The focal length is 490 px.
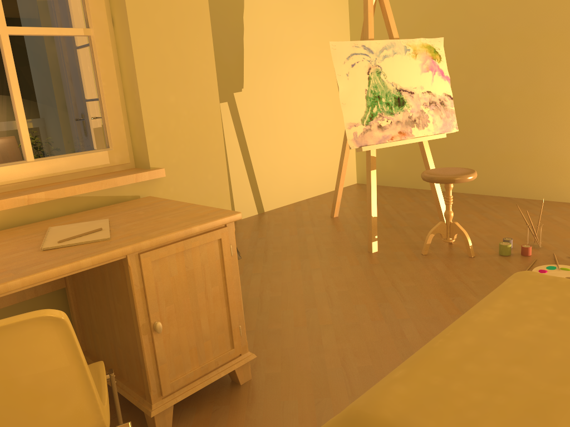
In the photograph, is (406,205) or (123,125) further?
(406,205)

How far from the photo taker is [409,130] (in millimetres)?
3554

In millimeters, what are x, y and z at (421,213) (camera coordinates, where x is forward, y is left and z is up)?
(4360, -1202, 2)

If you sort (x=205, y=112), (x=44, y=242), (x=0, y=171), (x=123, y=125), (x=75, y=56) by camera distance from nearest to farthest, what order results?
(x=44, y=242), (x=0, y=171), (x=75, y=56), (x=123, y=125), (x=205, y=112)

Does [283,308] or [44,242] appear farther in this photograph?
[283,308]

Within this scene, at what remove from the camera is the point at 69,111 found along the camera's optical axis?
2.22 m

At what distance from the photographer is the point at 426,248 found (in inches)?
131

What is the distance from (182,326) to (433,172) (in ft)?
7.06

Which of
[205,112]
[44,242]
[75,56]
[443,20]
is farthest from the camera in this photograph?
[443,20]

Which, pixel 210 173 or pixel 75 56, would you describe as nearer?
pixel 75 56

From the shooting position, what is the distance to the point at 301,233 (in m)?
4.06

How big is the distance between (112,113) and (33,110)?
0.34m

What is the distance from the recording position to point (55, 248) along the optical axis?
1.60 m

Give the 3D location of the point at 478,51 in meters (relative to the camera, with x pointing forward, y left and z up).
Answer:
(4.54, -1.78, 1.49)

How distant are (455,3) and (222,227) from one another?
12.6 feet

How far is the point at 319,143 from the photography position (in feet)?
17.5

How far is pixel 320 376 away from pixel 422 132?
86.6 inches

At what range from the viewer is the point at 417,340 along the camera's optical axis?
7.40 ft

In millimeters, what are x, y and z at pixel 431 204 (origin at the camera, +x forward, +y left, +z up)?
(4617, -1367, 81)

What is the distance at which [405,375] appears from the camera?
1.27 meters

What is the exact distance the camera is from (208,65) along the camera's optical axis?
8.34 feet

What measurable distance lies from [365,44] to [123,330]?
8.28 feet

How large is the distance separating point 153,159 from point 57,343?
1.48 meters
